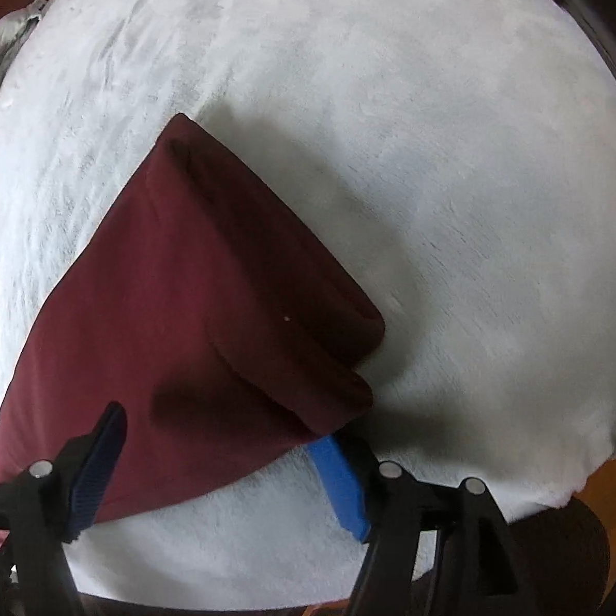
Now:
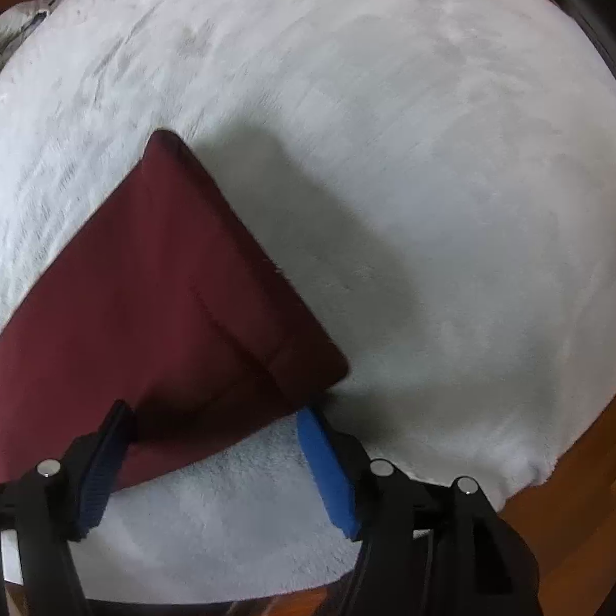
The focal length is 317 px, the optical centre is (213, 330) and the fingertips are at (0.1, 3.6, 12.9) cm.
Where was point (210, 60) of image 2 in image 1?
[226, 20]
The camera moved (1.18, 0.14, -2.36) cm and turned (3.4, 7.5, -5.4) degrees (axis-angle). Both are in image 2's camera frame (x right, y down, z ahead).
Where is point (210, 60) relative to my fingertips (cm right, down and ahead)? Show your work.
In image 1: (226, 20)
Lens distortion: too large to triangulate
Depth by eye ≈ 16.6 cm
Right of the camera ≈ -0.2 cm
Down from the camera ≈ -19.4 cm
Offset = (right, down, depth) - fingertips = (-0.2, -19.4, 16.6) - (0.1, 3.6, 12.9) = (-0.3, -23.0, 3.7) cm
Between the fingers? no
